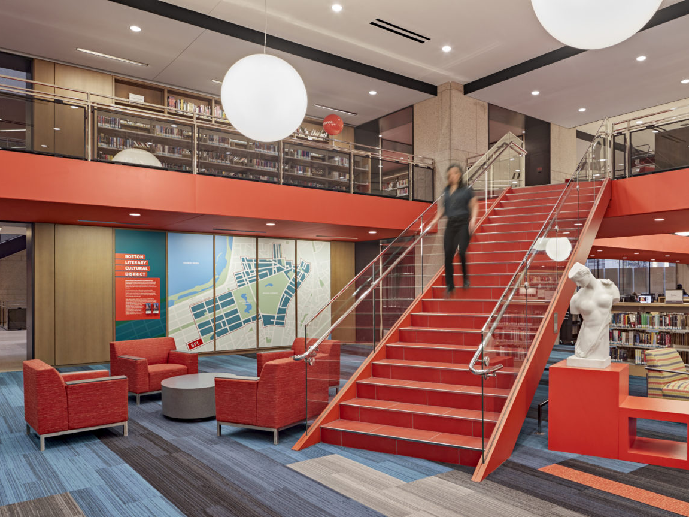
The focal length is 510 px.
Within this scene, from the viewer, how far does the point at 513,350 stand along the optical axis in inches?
212

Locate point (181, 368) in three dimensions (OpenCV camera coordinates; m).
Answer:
(-2.52, 1.69, 7.92)

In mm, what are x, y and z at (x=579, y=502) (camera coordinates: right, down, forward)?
(1820, 1889, 3915)

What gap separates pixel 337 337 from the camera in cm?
626

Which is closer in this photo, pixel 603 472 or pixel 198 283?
pixel 603 472

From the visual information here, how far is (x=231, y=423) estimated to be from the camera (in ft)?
18.9

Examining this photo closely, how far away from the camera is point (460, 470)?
4.65 m

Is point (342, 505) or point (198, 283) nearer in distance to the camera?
point (342, 505)

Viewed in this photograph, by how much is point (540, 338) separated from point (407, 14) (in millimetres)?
6359

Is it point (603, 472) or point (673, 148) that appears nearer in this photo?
point (603, 472)

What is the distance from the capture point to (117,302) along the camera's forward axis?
10.9 m

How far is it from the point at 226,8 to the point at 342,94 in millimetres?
4254

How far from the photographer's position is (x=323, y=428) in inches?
217

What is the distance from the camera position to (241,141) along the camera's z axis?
9.07m

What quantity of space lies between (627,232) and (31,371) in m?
11.9

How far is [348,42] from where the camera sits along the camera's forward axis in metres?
10.4

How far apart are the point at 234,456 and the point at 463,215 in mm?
3468

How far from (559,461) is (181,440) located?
13.0 ft

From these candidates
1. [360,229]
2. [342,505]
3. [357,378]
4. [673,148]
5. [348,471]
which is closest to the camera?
[342,505]

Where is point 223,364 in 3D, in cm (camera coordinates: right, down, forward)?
(-257, 225, 1090)

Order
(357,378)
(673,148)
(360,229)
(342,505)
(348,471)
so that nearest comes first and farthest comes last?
1. (342,505)
2. (348,471)
3. (357,378)
4. (673,148)
5. (360,229)

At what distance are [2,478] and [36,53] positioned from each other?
29.6 feet

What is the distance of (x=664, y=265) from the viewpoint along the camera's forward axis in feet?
75.2
